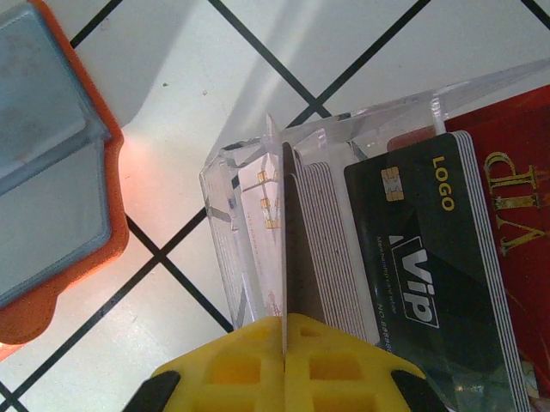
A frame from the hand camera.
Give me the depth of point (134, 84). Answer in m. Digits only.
0.157
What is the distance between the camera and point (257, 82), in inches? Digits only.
6.1
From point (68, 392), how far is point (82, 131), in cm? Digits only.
12.3
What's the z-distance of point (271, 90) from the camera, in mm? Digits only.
155
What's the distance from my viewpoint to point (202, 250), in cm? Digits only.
15.7
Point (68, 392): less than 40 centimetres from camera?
yes
